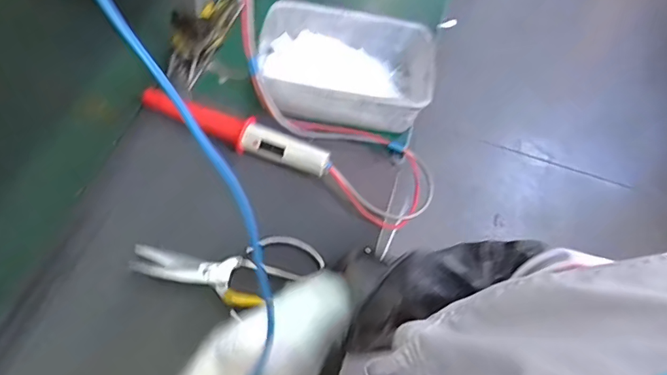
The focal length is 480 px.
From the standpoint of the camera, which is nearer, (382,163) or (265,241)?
(265,241)

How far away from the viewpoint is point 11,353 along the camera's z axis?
41.9cm

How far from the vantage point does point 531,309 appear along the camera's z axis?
10.67 inches

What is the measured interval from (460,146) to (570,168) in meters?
0.352

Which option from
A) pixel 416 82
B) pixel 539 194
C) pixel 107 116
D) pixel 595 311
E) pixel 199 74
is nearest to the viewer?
pixel 595 311

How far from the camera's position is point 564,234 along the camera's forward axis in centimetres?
166.9

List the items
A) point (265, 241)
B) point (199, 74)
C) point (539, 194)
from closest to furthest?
point (265, 241) < point (199, 74) < point (539, 194)

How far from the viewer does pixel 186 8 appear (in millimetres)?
585

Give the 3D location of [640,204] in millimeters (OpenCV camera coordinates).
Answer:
(970, 62, 1689)

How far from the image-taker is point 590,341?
22.8 centimetres

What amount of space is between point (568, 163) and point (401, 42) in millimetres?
1206

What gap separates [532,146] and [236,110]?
51.44 inches

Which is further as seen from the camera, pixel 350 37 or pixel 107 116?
pixel 350 37

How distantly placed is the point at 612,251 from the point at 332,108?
4.877 ft

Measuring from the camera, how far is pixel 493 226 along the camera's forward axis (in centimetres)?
152.3

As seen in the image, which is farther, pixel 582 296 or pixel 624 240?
pixel 624 240

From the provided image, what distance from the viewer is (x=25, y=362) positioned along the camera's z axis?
16.43 inches

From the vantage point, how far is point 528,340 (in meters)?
0.251

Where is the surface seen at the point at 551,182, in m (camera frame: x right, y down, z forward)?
(0.693, -0.010, 1.669)

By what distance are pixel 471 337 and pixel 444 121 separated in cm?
147.9

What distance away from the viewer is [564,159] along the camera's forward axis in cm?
169.7

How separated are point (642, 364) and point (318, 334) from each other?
187mm

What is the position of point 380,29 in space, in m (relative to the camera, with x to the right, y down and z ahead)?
(0.060, -0.217, 0.692)
